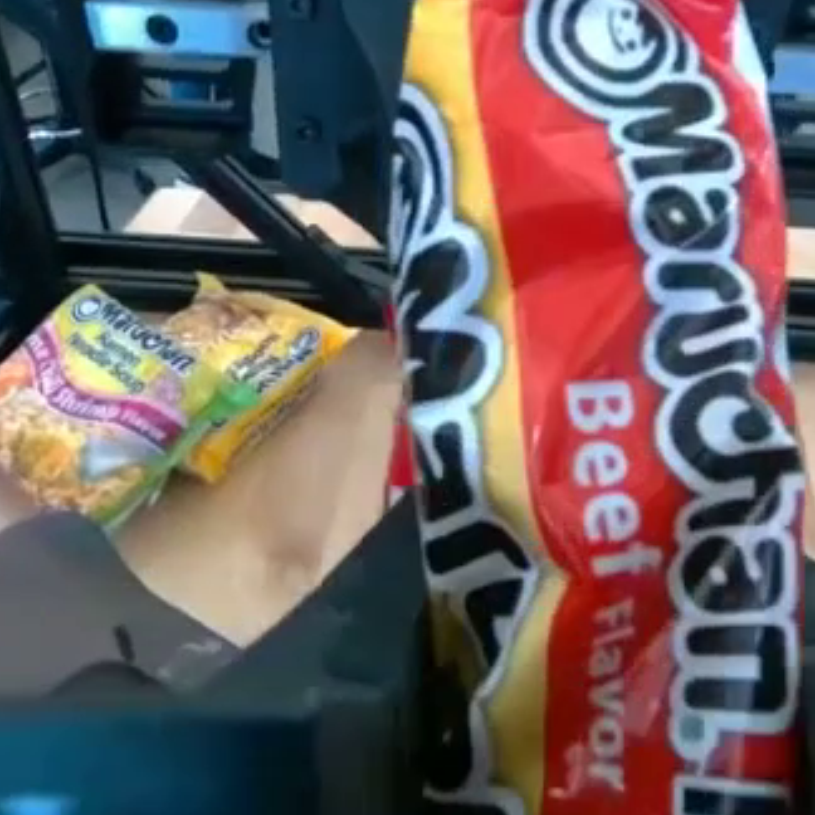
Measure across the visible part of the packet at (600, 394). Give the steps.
Physical size ≈ 3.2 cm
Edges: (407, 399), (789, 391)
Size in the image = √((789 - 407)² + (399 - 391)²) = 382 px
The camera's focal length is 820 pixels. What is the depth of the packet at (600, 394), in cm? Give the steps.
Depth = focal length · physical size / size in the image = 820 · 3.2 / 382 = 6.9 cm
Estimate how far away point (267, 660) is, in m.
0.06
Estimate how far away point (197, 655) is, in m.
0.33
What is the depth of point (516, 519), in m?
0.07
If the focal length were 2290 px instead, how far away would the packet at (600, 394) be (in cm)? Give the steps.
Depth = focal length · physical size / size in the image = 2290 · 3.2 / 382 = 19.2 cm
